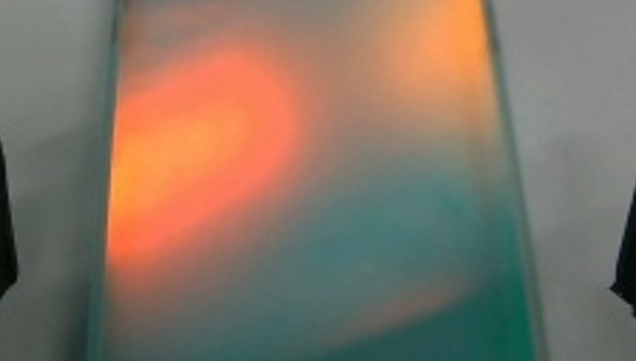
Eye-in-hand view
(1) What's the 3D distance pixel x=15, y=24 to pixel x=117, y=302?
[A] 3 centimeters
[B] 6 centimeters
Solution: [B]
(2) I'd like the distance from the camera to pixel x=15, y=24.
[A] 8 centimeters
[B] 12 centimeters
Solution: [B]
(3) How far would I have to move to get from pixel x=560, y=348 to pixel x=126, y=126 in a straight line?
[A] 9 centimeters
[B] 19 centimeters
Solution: [A]
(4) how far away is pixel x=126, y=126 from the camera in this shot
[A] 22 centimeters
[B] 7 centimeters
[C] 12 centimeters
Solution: [C]
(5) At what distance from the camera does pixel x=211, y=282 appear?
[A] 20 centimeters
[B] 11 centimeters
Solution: [B]
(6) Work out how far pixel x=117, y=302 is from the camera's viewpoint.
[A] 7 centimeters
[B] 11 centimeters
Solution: [B]
